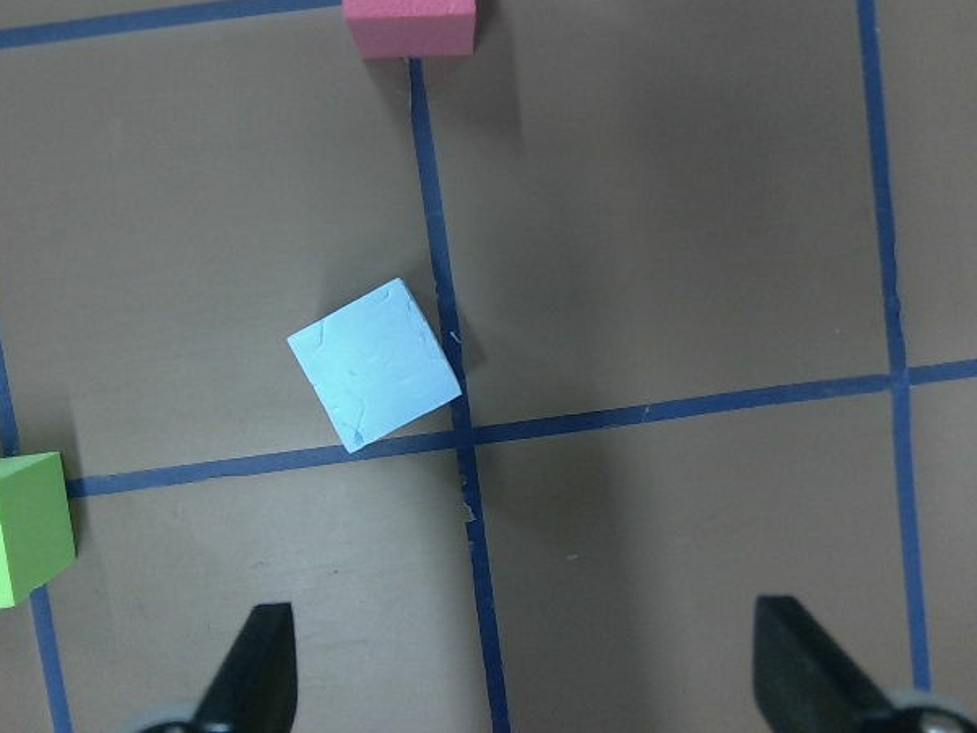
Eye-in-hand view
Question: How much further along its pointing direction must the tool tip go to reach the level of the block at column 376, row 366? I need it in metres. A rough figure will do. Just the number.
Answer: 0.19

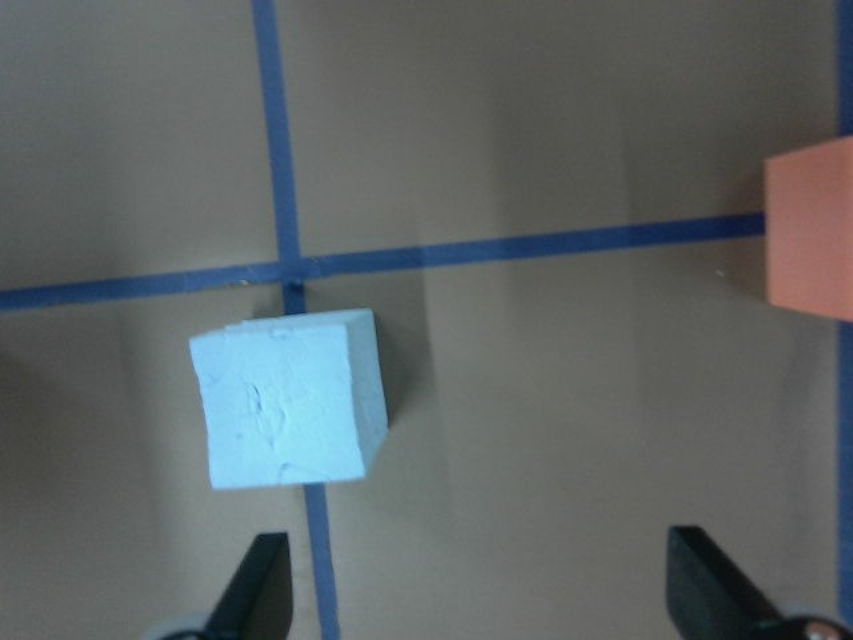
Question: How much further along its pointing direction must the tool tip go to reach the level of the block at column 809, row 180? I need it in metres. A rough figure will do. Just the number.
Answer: 0.08

